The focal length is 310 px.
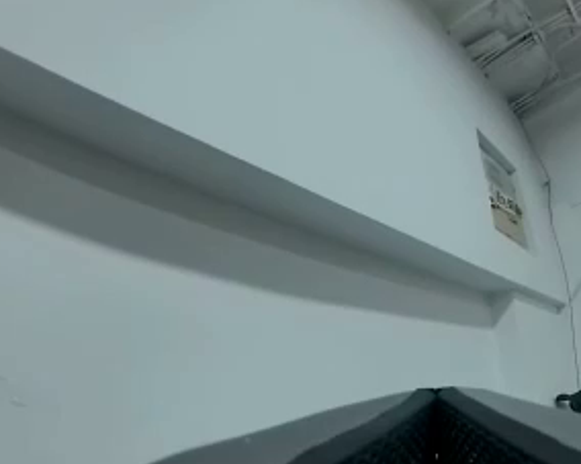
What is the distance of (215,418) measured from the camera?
0.541 m

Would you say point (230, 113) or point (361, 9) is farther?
point (361, 9)

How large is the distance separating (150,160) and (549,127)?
2.429 m

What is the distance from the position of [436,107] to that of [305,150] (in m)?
0.739

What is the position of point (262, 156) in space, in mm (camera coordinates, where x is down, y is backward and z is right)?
(-134, -575, -52)

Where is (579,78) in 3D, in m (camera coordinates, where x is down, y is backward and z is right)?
(-1.254, -1.485, 2.040)

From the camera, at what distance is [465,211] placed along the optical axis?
2.961 feet

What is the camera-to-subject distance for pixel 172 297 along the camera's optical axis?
0.587m

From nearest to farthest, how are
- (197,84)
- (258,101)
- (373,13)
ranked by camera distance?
(197,84), (258,101), (373,13)

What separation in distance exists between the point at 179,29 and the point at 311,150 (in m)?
0.351

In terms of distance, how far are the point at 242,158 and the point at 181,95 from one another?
0.150m

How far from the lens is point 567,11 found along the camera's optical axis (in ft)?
3.691

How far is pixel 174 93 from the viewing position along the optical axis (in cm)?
52.6

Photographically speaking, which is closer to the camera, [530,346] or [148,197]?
[148,197]

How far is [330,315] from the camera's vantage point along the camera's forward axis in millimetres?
728

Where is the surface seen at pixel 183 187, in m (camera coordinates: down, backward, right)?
(-0.088, -0.663, -0.218)

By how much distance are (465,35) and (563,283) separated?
5.658 feet

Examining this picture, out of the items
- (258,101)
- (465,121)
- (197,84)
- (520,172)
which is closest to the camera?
(197,84)

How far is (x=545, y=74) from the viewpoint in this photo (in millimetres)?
1552

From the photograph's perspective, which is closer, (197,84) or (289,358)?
(197,84)

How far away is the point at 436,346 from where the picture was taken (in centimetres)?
85.7

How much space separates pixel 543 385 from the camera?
91.1 cm

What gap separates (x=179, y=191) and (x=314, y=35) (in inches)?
20.65
